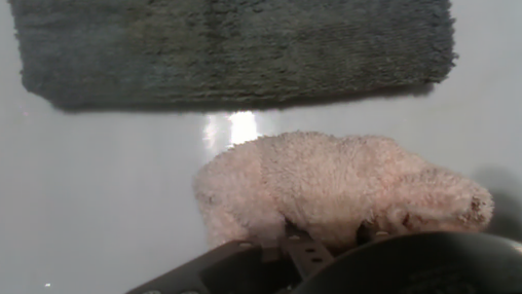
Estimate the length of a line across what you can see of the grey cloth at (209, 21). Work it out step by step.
Real size ≈ 18.4 cm
Opposite edges: (15, 21), (452, 21)
Size in pixels = 452 - 15 = 437 px
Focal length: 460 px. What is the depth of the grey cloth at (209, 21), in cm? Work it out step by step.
Depth = focal length * real size / size in pixels = 460 * 18.4 / 437 = 19.4 cm
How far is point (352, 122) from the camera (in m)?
0.232
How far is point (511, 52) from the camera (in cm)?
23.5
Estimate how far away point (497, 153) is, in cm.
22.9
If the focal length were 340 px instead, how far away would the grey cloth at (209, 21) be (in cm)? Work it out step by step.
Depth = focal length * real size / size in pixels = 340 * 18.4 / 437 = 14.3 cm
